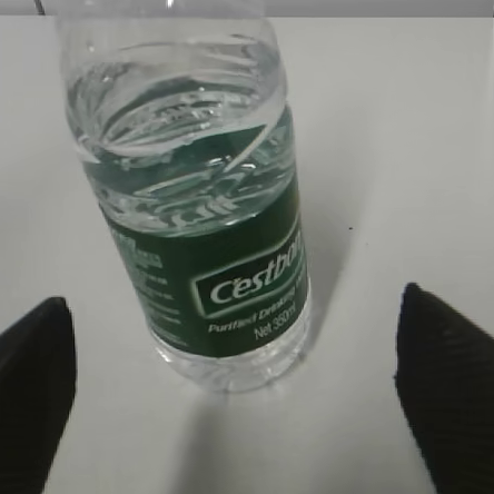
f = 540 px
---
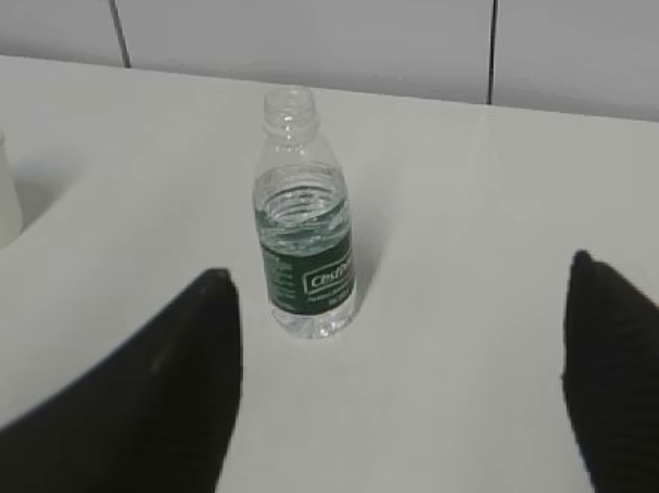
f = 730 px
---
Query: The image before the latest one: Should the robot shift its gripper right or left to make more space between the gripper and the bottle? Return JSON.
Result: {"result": "right"}
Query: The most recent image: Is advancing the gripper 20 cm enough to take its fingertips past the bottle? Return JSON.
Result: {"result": false}
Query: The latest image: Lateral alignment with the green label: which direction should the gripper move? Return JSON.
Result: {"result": "left"}
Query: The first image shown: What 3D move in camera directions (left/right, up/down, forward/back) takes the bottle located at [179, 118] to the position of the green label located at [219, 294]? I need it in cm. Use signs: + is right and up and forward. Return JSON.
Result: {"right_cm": 0.9, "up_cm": -4.6, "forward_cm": 2.1}
